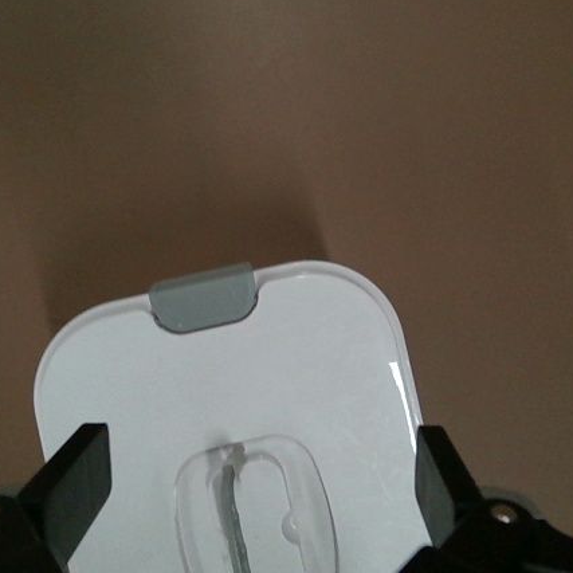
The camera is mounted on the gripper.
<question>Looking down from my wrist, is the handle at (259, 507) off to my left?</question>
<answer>Yes</answer>
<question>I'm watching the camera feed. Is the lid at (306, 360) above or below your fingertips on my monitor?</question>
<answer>Above</answer>
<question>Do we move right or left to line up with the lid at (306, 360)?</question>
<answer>Right</answer>
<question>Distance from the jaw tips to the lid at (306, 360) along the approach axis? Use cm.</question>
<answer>16 cm</answer>
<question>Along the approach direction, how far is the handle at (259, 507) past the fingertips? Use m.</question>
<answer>0.16 m</answer>
